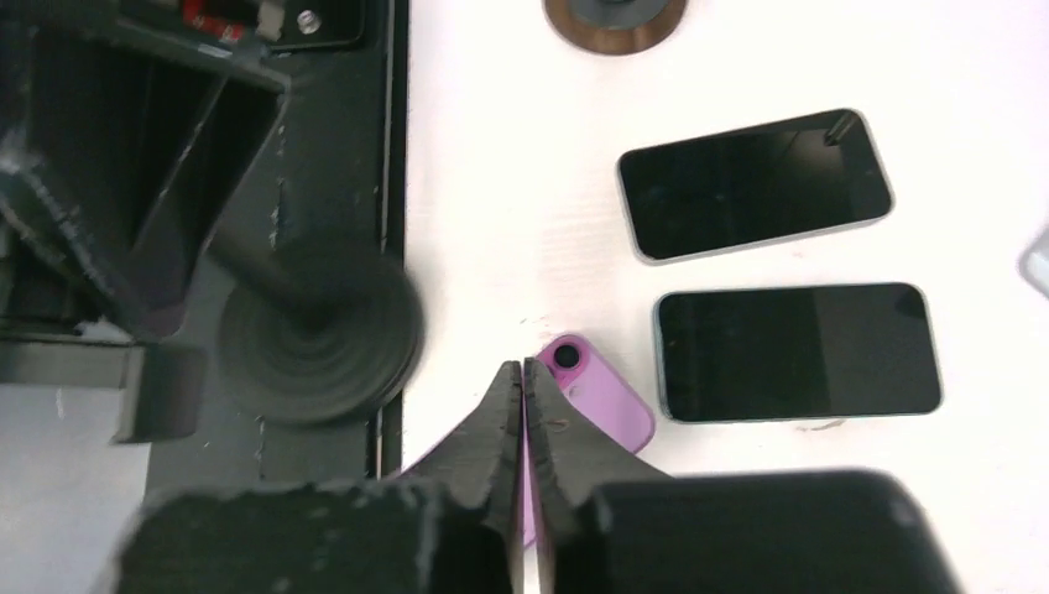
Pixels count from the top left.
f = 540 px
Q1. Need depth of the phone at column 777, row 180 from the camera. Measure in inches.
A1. 12.2

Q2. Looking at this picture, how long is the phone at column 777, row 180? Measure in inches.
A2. 5.9

